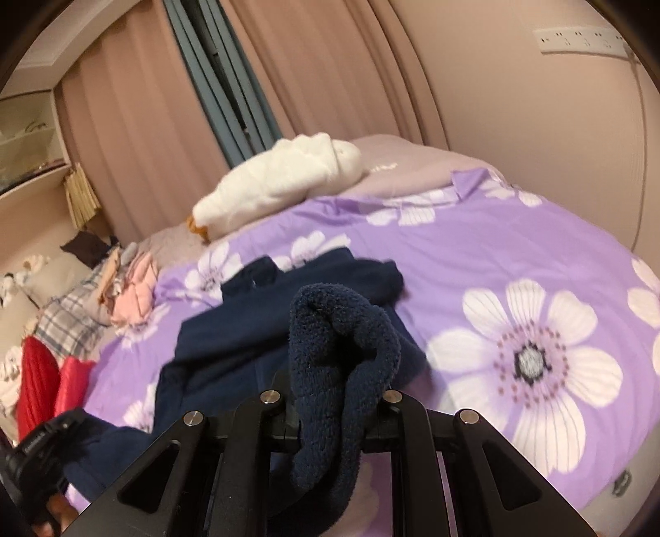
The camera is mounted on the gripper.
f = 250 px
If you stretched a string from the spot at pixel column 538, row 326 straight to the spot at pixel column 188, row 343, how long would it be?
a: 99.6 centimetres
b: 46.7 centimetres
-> b
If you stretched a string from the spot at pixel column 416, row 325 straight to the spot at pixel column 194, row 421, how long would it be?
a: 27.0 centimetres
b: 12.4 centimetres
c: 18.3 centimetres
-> a
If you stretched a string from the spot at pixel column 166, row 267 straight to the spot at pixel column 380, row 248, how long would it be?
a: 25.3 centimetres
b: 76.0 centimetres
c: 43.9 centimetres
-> b
